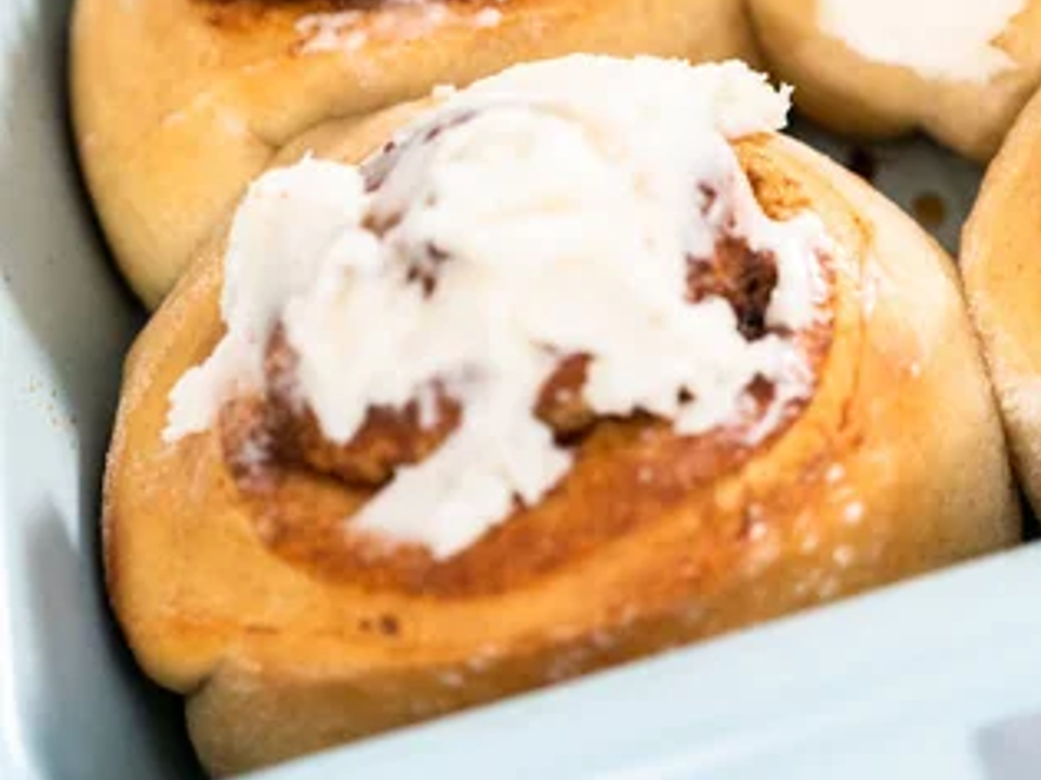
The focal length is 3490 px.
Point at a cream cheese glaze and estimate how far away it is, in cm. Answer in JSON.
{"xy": [517, 282], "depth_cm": 37.2}
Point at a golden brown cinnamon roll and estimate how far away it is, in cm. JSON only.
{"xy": [530, 408], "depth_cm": 36.9}
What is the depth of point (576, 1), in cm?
43.7
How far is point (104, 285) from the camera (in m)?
0.453
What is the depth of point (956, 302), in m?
0.402
